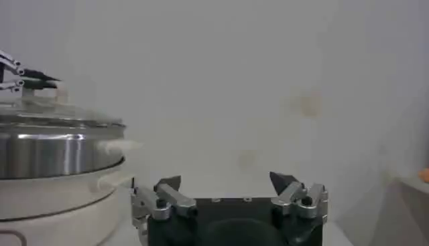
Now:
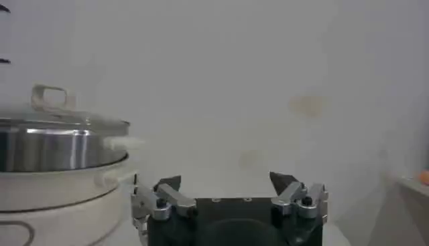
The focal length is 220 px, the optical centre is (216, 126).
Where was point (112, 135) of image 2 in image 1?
[107, 138]
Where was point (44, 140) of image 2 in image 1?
[36, 146]
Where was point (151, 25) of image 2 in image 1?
[147, 25]
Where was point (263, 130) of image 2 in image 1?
[262, 131]
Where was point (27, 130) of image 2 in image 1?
[18, 136]
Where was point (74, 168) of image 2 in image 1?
[68, 173]
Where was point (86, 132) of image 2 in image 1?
[80, 136]
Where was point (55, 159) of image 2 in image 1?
[49, 165]
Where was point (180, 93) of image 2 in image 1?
[177, 94]
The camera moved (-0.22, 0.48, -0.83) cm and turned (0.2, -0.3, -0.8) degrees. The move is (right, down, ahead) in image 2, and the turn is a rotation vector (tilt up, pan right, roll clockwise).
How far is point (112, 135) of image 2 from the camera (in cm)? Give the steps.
Same point in image 1: (107, 138)
Lens distortion: small
Corrected for the turn = (107, 138) rotated by (-0.2, 0.3, 0.8) degrees = (108, 137)
Disparity in x = 108 - 112 = -4 px, too small to triangulate
Depth by eye: about 39.6 cm
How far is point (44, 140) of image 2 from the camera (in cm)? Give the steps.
Same point in image 1: (36, 146)
Lens distortion: small
Corrected for the turn = (36, 146) rotated by (-0.2, 0.3, 0.8) degrees = (38, 144)
Disparity in x = 38 - 44 = -6 px, too small to triangulate
Depth by eye: about 32.4 cm
